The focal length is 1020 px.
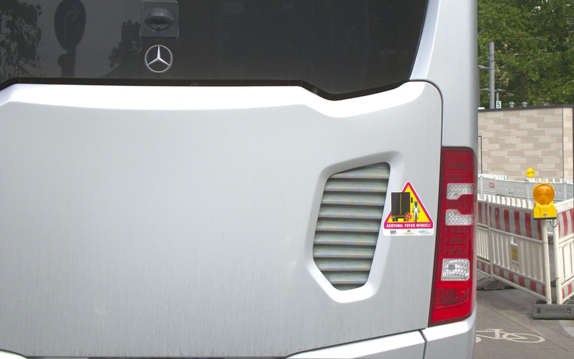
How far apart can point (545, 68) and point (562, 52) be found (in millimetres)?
8790

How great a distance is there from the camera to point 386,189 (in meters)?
3.87

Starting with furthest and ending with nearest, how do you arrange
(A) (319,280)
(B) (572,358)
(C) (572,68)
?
1. (C) (572,68)
2. (B) (572,358)
3. (A) (319,280)

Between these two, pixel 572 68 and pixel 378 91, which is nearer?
pixel 378 91

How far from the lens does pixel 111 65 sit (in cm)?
382

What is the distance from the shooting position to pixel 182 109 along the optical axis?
3.82m

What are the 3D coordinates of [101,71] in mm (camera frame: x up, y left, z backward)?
(386, 680, -3800)

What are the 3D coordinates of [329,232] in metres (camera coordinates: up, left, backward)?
(-0.21, -0.17, -3.85)

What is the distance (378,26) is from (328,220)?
0.75 metres

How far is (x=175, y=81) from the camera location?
3816 millimetres

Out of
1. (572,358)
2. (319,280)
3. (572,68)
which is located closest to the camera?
(319,280)

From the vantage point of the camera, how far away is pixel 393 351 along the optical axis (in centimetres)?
386

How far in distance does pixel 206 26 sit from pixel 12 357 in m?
1.42

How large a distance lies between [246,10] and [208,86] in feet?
1.03

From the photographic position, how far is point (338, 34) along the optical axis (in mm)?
3848

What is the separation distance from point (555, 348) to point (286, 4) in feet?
18.4

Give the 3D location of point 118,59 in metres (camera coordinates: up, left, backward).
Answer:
(0.43, 0.62, -3.80)

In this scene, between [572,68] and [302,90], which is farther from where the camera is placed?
[572,68]

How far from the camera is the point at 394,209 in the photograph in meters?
3.84

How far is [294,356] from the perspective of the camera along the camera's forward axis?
382 centimetres

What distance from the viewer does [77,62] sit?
3.76 meters

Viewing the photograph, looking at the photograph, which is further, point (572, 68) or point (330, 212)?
point (572, 68)

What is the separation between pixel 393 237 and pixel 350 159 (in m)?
0.42
